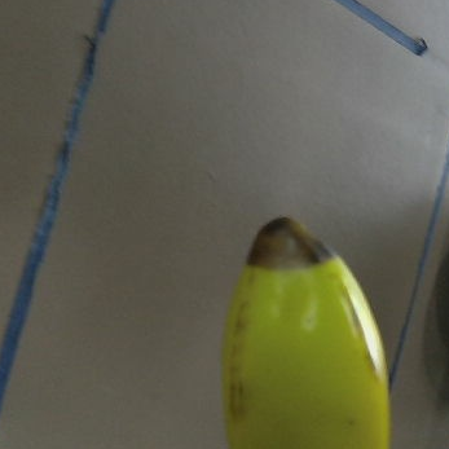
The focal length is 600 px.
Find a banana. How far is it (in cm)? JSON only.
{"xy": [303, 356], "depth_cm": 12.6}
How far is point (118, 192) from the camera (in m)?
0.387
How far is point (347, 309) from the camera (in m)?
0.133
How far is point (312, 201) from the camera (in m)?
0.514
